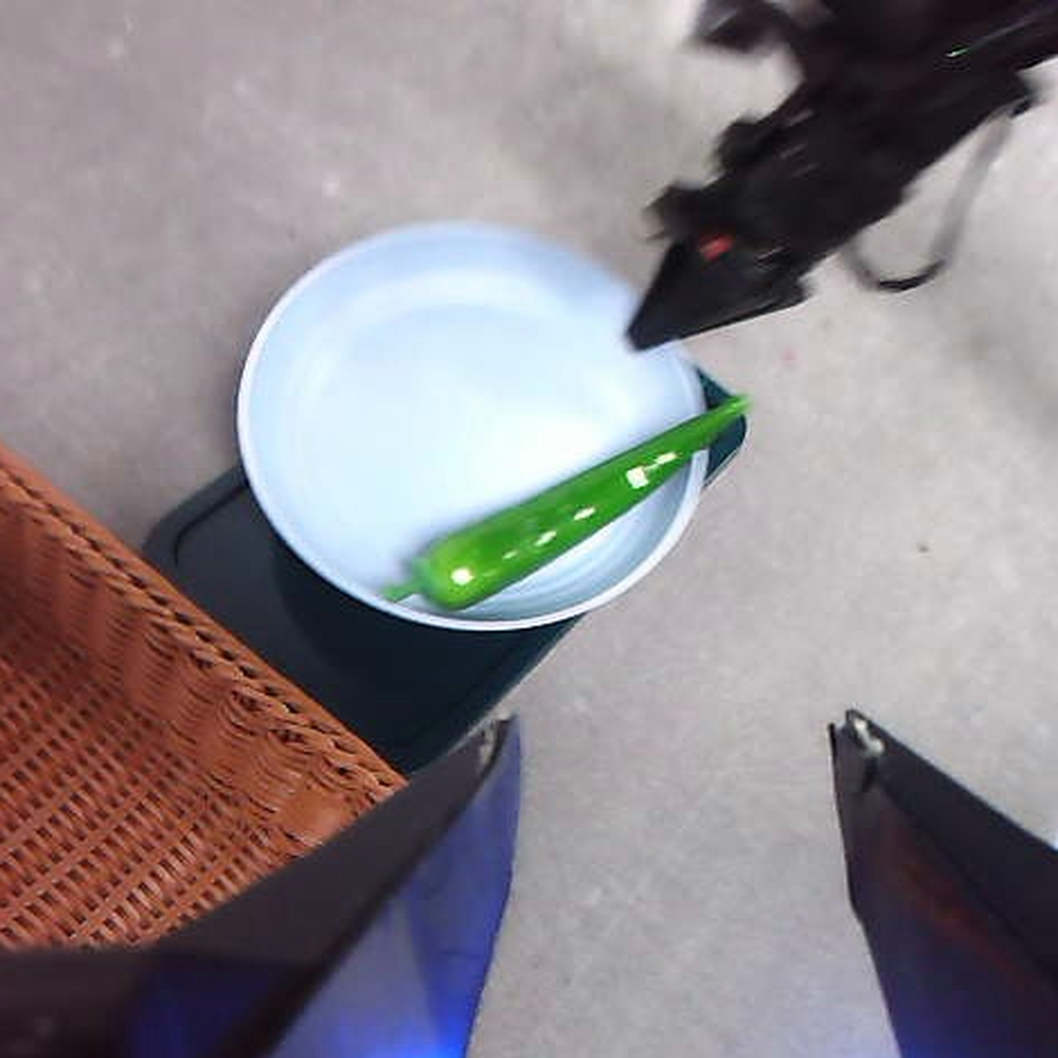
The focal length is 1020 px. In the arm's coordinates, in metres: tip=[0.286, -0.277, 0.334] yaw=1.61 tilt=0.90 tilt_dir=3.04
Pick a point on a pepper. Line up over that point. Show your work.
Pepper: pixel (563, 514)
Spot straight below the gripper: (546, 1015)
Error right in the picture ≈ -0.007 m
Error up in the picture ≈ 0.204 m
Picture right, in the arm's axes = (cos(yaw), sin(yaw)) = (cos(1.61), sin(1.61)) = (-0.039, 0.999)
Picture up, in the arm's axes = (-sin(yaw), cos(yaw)) = (-0.999, -0.039)
Move = error right × picture right + error up × picture up = -0.007 × (-0.039, 0.999) + 0.204 × (-0.999, -0.039) = (-0.204, -0.015) m
Target = tip + move = (0.286, -0.277) + (-0.204, -0.015) = (0.082, -0.292) m
Length of the move = √((-0.204)² + (-0.015)²) = 0.205 m
Already lined up (within 0.02 m)? 0.205 ≥ 0.02, so no
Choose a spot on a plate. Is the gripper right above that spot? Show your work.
Plate: pixel (419, 363)
Spot straight below the gripper: (546, 1015)
Error right in the picture ≈ -0.083 m
Error up in the picture ≈ 0.295 m
Picture right, in the arm's axes = (cos(yaw), sin(yaw)) = (cos(1.61), sin(1.61)) = (-0.039, 0.999)
Picture up, in the arm's axes = (-sin(yaw), cos(yaw)) = (-0.999, -0.039)
Move = error right × picture right + error up × picture up = -0.083 × (-0.039, 0.999) + 0.295 × (-0.999, -0.039) = (-0.291, -0.094) m
Target = tip + move = (0.286, -0.277) + (-0.291, -0.094) = (-0.005, -0.371) m
Length of the move = √((-0.291)² + (-0.094)²) = 0.306 m
Lined up (within 0.02 m)? 0.306 ≥ 0.02, so no
